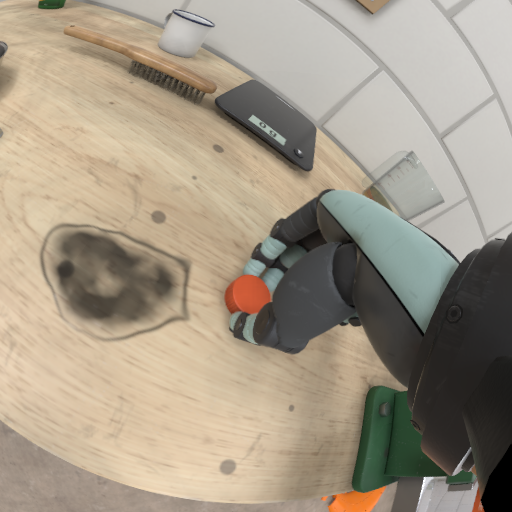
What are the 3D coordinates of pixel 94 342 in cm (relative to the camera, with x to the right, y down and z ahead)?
(-9.2, 4.9, 10.7)

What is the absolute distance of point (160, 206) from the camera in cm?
17.1

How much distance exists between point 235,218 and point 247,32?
1.577 ft

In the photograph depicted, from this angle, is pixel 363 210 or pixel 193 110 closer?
pixel 363 210

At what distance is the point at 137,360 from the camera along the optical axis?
4.62 inches

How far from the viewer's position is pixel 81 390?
0.090 meters

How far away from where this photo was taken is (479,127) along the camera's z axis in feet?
1.099

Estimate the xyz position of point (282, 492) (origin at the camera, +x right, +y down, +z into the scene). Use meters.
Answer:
(0.021, 0.183, 0.116)

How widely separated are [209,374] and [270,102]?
41.7 centimetres

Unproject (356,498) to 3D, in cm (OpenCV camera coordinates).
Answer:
(71.9, 173.6, 92.9)

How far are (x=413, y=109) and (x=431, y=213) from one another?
13.02 inches

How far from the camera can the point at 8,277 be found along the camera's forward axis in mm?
85

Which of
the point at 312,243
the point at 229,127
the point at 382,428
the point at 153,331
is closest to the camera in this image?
the point at 153,331

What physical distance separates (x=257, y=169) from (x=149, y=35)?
1.379 ft

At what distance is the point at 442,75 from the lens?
295mm

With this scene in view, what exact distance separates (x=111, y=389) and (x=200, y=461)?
7.1 centimetres

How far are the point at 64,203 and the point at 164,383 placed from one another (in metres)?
0.138

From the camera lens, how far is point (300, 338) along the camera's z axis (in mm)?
91

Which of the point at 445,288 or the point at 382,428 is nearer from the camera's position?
the point at 445,288

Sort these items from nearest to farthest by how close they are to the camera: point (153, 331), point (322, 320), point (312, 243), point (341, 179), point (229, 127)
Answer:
point (322, 320) < point (153, 331) < point (312, 243) < point (229, 127) < point (341, 179)

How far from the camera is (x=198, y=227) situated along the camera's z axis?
0.184 meters

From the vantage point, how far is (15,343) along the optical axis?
0.075 m

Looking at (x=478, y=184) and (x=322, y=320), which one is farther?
(x=478, y=184)
